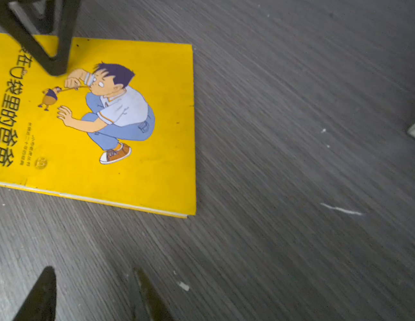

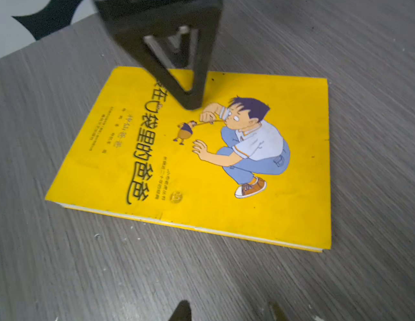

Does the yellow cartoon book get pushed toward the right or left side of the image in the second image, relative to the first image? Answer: Right.
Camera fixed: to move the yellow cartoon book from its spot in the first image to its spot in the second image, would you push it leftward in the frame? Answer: No.
